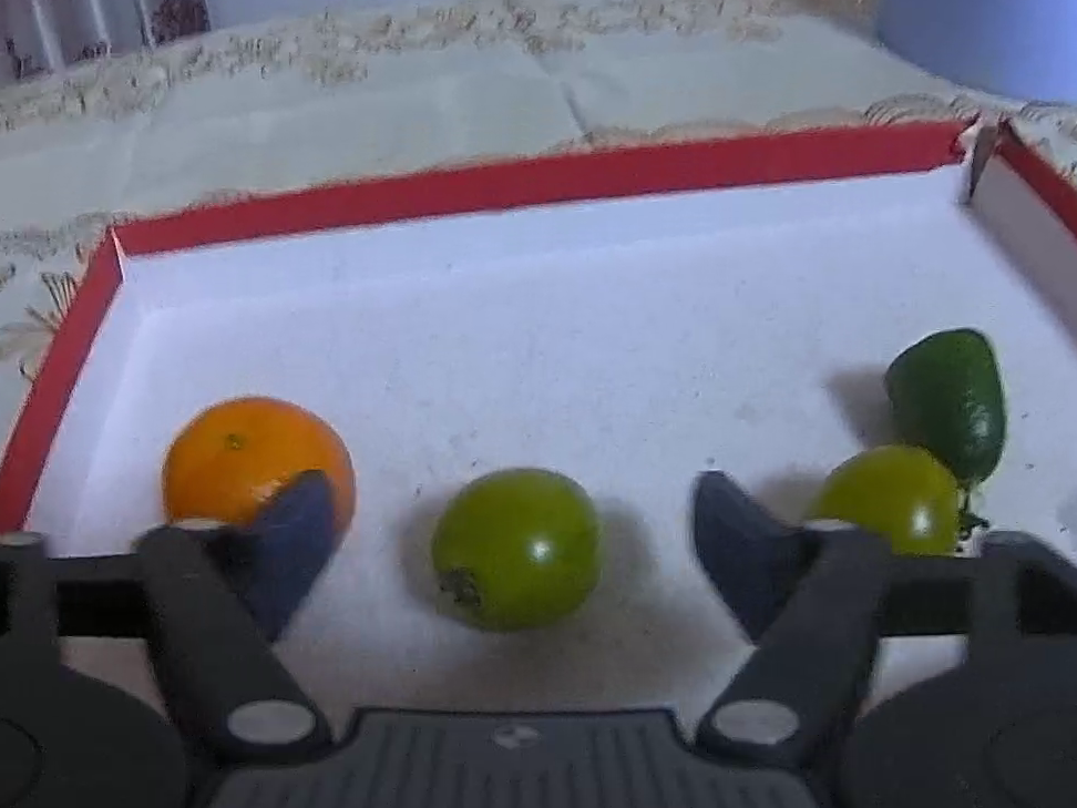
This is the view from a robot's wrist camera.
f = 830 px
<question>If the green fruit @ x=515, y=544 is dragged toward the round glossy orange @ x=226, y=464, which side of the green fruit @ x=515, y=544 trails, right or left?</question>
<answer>right</answer>
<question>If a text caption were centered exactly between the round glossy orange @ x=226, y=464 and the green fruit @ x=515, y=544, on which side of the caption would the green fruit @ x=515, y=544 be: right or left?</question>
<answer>right</answer>
